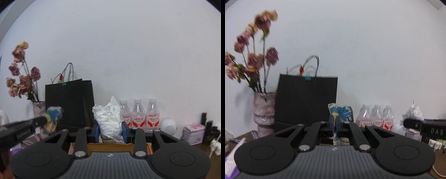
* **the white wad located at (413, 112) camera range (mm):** 151
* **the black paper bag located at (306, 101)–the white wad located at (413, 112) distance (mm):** 345
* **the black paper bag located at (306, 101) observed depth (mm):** 381
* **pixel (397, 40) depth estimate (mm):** 505
